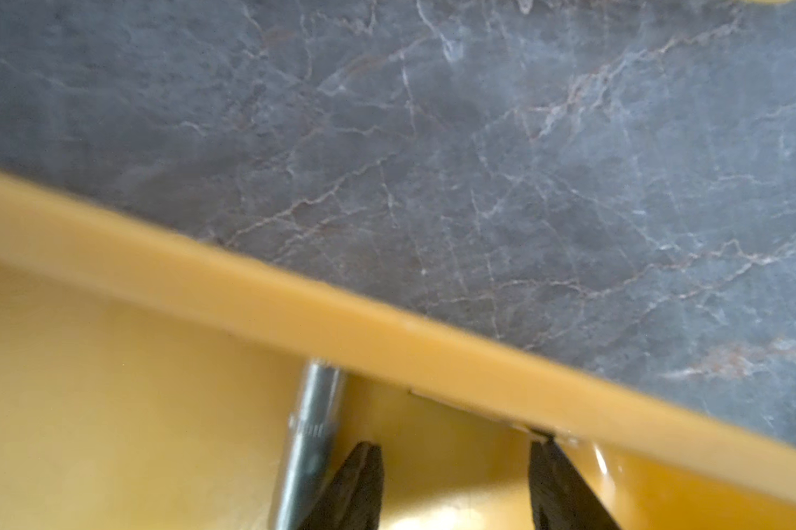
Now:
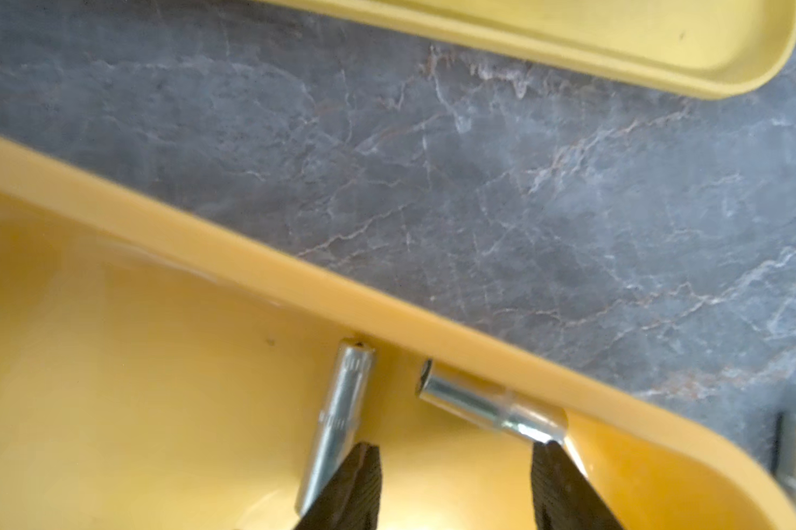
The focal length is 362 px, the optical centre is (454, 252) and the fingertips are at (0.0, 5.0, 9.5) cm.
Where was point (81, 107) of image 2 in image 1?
out of view
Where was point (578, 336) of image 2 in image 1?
[602, 310]
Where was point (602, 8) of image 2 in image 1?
out of view
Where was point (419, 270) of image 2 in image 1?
[405, 239]
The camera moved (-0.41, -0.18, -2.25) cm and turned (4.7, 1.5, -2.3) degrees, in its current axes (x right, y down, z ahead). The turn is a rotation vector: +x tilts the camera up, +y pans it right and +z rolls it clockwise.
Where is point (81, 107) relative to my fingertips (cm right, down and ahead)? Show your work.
Same point in image 1: out of view, so can't triangulate
Depth by eye ≈ 10.5 cm
Right of the camera ≈ -10.9 cm
Down from the camera ≈ -4.0 cm
From the fingertips = (right, down, depth) − fingertips = (-10.9, -4.0, 10.5) − (0.0, 5.0, 9.5) = (-10.9, -9.0, 1.0) cm
Would closing now pinch that exact spot? no
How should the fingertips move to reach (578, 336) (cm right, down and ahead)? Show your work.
Same point in image 1: (602, 310)
Lens distortion: small
Without the rotation = (602, 310) rotated by (-4.7, -1.5, 2.3) degrees = (590, 346)
Disparity in x = 590 − 578 = 12 px
Pixels from centre = 590 − 454 = 136 px
Depth = (focal length × move right − pixels from centre × move ahead) / disparity = (362 × (-0.41) − 136 × (-2.25)) / 12 = (-148.42 − (-306)) / 12 = 157.58 / 12 = 13.1 cm
Right of the camera ≈ 4.5 cm
Down from the camera ≈ 2.9 cm
From the fingertips = (right, down, depth) − fingertips = (4.5, 2.9, 13.1) − (0.0, 5.0, 9.5) = (4.5, -2.1, 3.6) cm
Would closing now pinch that exact spot? no
